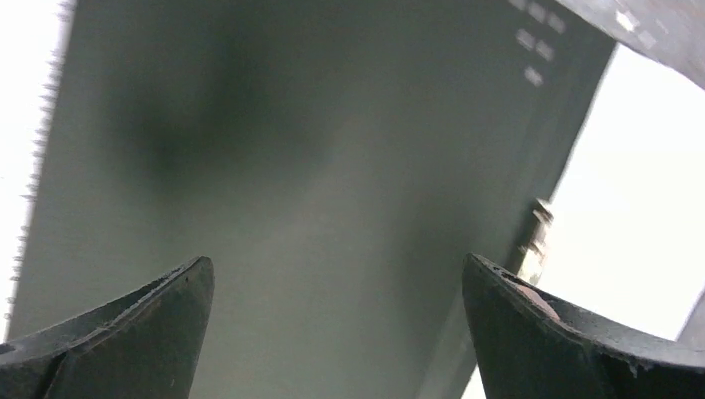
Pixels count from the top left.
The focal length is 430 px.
Query: For pixel (292, 181) and pixel (185, 66), whose distance to the camera is larger?
Result: Pixel (292, 181).
Query: Find the distance between pixel (340, 49) and the camera. Measure in cm. No need to be exact.
Result: 20 cm.
Query: Say the depth of pixel (700, 16). Measure in cm. No need to be exact.
Result: 27 cm.
Query: Is pixel (416, 50) nearer to the camera than pixel (42, 398), or the other way round?
Result: Pixel (42, 398).
